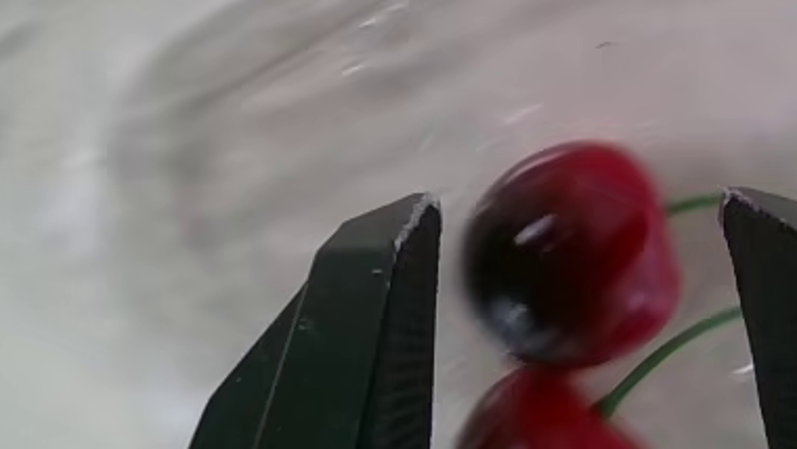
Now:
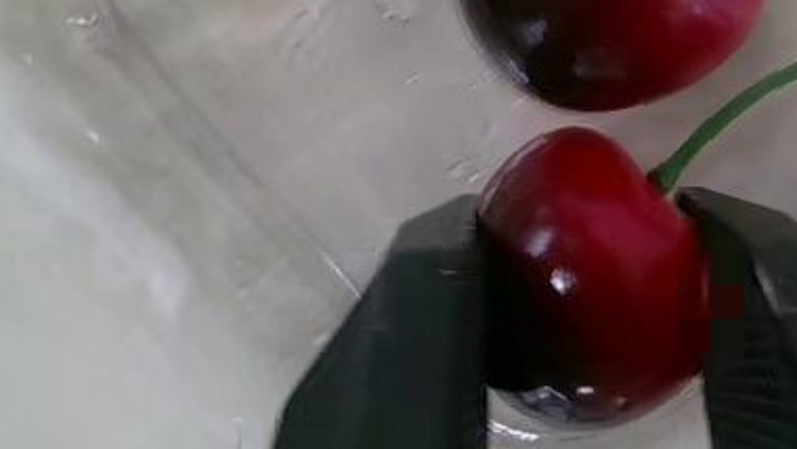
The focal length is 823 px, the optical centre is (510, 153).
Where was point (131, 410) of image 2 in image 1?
out of view
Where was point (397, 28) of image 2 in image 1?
hidden
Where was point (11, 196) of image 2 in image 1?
[82, 343]
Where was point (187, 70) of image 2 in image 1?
[249, 267]
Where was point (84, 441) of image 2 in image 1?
out of view
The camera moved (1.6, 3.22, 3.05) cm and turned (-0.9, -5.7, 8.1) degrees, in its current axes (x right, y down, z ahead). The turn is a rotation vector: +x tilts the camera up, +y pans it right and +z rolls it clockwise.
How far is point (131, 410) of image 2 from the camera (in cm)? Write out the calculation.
In image 1: out of view, so can't triangulate
Estimated depth ≈ 12.2 cm
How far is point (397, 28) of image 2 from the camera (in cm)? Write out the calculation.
In image 1: hidden, so can't triangulate
Estimated depth ≈ 10.5 cm
